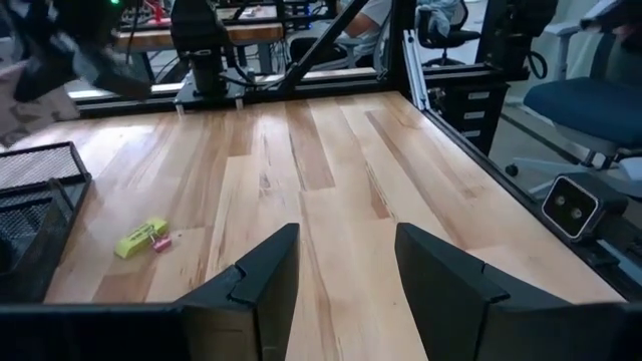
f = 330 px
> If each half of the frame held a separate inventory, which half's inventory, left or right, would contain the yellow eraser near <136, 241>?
left
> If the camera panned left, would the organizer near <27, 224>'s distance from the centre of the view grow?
no
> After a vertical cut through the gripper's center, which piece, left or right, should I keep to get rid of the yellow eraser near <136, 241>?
right
